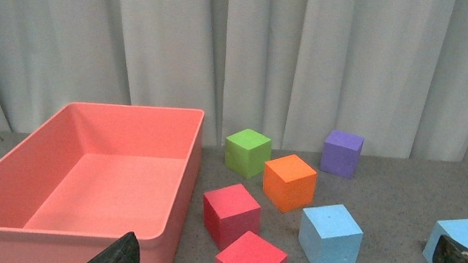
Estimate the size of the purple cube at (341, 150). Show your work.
True size ≈ 8.1 cm
Opposite edges: (335, 174), (346, 132)
Apparent size = √((346 − 335)² + (174 − 132)²) = 43 px
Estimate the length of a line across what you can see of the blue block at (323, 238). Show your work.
True size ≈ 8.7 cm
Opposite edges: (299, 241), (362, 234)
Apparent size = √((362 − 299)² + (241 − 234)²) = 63 px
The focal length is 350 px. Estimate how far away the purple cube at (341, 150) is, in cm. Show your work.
Distance = focal length × true size ÷ apparent size = 350 × 8.1 ÷ 43 = 65.9 cm
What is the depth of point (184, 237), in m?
0.503
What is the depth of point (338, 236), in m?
0.435
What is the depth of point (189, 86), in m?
0.671
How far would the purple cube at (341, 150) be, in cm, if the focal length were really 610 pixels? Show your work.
Distance = focal length × true size ÷ apparent size = 610 × 8.1 ÷ 43 = 114.9 cm
